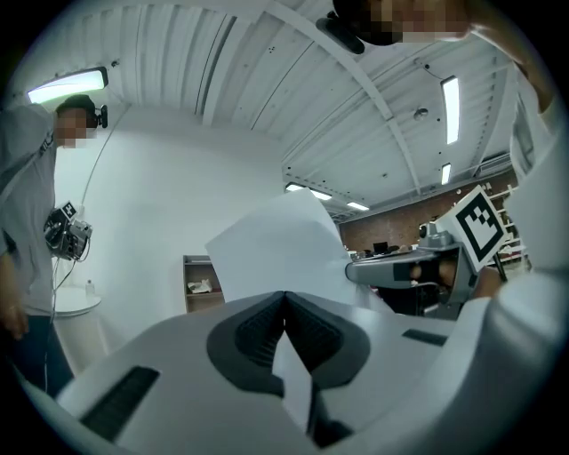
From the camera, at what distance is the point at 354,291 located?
0.515ft

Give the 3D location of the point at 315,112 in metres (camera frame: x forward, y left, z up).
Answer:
(1.301, -0.372, 1.388)

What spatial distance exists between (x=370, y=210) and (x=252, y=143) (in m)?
4.85

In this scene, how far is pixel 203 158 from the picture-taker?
1071 millimetres

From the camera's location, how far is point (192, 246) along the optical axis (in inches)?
35.86

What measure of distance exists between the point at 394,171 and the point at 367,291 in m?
3.60

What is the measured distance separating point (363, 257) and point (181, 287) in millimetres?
3092

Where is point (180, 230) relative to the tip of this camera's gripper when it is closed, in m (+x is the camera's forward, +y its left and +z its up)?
(0.772, 0.798, 0.030)

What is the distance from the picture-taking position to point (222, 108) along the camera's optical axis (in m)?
1.14

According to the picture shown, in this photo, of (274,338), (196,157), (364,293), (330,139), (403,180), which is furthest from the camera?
(403,180)

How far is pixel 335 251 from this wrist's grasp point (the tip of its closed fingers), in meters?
0.09

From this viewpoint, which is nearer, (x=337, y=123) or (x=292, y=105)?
(x=292, y=105)

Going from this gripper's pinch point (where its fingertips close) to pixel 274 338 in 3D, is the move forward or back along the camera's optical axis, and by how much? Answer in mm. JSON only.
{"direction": "back", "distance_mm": 25}

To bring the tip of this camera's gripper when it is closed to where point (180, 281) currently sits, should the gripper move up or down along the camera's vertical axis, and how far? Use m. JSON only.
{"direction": "down", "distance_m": 0.343}

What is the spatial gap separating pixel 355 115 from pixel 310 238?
2020 millimetres

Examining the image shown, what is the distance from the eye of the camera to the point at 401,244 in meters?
3.79

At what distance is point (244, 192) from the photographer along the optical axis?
4.110 feet

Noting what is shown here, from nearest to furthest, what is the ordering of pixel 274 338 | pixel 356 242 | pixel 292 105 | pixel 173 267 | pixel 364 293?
pixel 274 338
pixel 364 293
pixel 173 267
pixel 292 105
pixel 356 242

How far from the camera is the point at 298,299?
9.3 centimetres

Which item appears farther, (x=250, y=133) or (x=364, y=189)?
(x=364, y=189)

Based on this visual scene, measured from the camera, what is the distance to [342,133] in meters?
1.60

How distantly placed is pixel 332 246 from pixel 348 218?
219.51 inches

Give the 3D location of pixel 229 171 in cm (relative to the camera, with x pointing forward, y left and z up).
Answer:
(121.0, 53.3, 55.6)

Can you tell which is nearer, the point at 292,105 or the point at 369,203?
the point at 292,105

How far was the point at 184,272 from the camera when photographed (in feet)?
2.44

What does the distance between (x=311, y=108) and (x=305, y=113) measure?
9.3cm

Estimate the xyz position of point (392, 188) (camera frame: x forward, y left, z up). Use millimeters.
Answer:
(3235, -3174, 1139)
